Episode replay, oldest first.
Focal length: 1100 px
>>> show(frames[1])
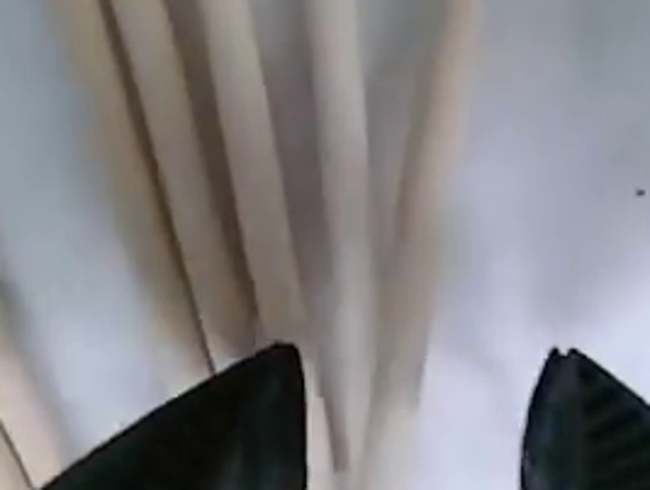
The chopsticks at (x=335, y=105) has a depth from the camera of 0.13 m.
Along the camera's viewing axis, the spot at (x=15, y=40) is 0.12 m out.
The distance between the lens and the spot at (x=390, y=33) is 0.13 m.
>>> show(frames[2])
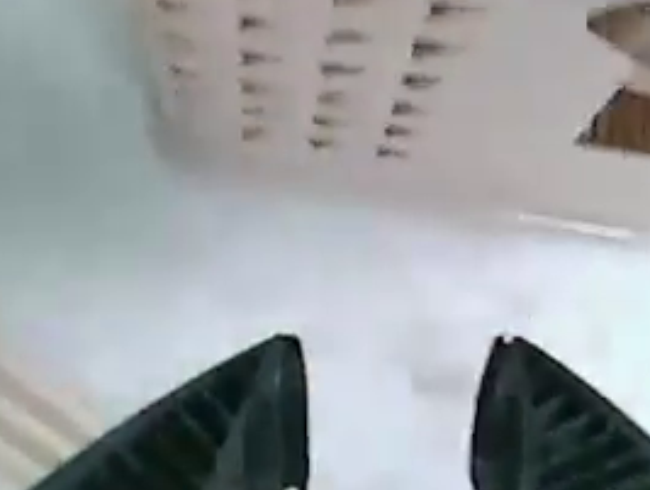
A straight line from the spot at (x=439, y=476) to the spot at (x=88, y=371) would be 0.09 m long.
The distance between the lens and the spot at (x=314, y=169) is 0.27 m.
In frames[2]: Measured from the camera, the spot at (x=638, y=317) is 0.28 m away.
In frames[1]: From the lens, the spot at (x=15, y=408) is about 0.14 m away.
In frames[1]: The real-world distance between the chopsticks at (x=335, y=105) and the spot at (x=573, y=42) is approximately 0.03 m.
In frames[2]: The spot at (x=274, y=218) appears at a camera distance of 0.27 m.
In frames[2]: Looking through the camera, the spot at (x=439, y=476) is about 0.27 m away.
